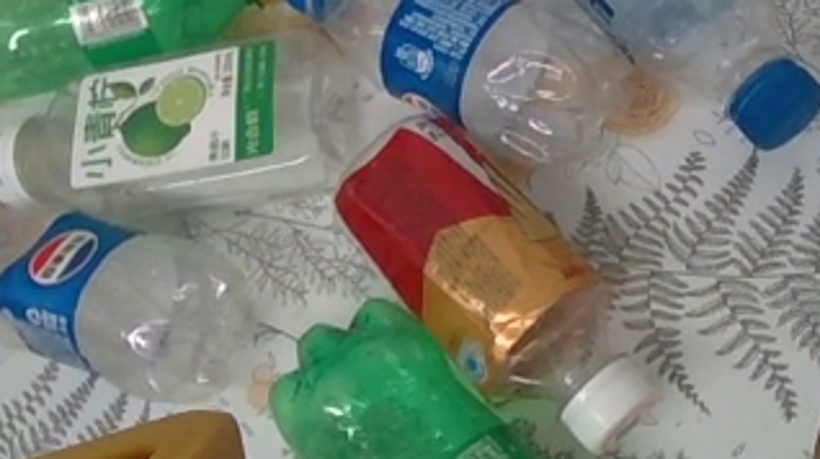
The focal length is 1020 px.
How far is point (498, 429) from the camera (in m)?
0.339
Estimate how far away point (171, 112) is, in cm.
42.3
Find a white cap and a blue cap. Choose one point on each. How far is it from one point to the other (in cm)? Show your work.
White cap: pixel (620, 390), depth ≈ 33.5 cm
Blue cap: pixel (774, 104), depth ≈ 36.0 cm
Difference in the image plane ≈ 11.0 cm
Depth difference = 36.0 - 33.5 = 2.5 cm
Distance = √(difference in the image plane² + depth difference²) = √(11.0² + 2.5²) = 11.3 cm
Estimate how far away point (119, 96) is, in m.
0.431
